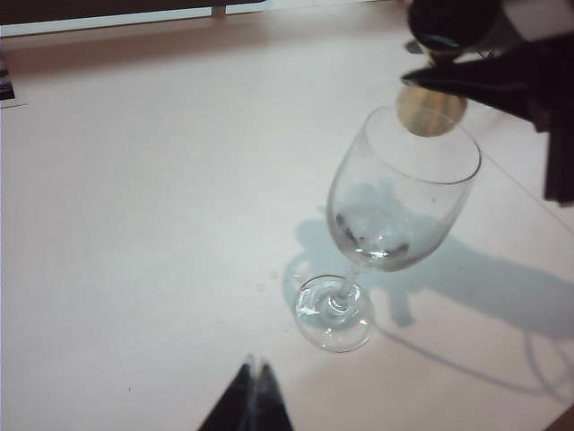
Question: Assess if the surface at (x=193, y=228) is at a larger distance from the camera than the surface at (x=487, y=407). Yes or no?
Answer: Yes.

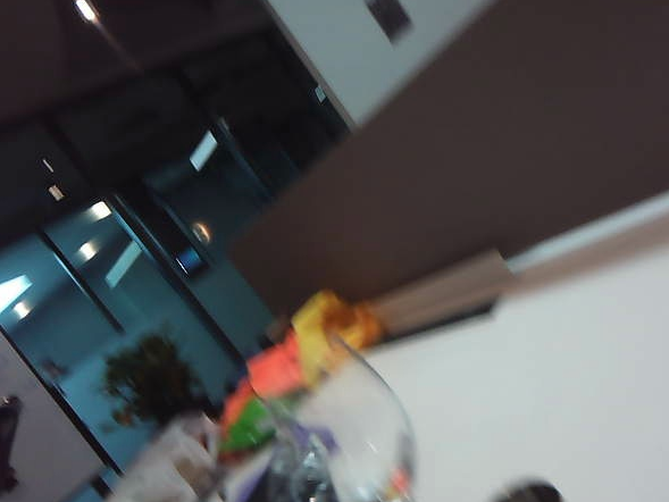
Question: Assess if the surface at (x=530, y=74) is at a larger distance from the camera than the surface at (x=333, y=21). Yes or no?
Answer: No.

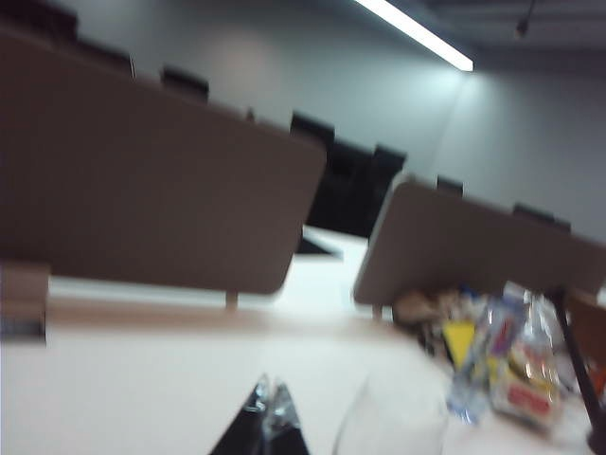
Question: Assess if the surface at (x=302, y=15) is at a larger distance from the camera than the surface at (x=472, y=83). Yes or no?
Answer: No.

